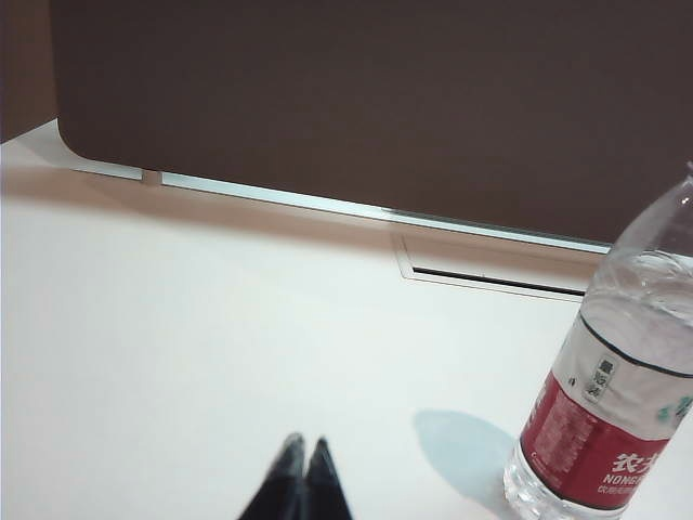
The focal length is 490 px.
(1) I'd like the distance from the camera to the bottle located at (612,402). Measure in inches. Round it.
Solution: Somewhere near 9 in.
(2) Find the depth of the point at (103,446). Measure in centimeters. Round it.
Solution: I'd estimate 28 cm.
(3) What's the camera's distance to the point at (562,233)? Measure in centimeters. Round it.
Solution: Approximately 68 cm.
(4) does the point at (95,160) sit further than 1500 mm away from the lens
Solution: no
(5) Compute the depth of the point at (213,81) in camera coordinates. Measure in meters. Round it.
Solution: 0.56 m or so.
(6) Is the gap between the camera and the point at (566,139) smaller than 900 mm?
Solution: yes
